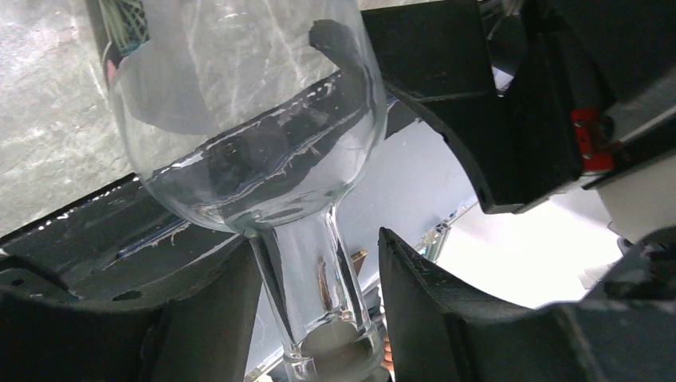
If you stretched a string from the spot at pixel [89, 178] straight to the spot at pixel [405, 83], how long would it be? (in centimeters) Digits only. 21
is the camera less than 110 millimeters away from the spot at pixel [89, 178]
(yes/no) No.
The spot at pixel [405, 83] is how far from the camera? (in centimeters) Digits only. 15
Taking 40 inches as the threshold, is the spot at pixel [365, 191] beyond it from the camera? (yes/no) No.
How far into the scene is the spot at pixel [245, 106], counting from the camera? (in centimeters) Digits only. 10
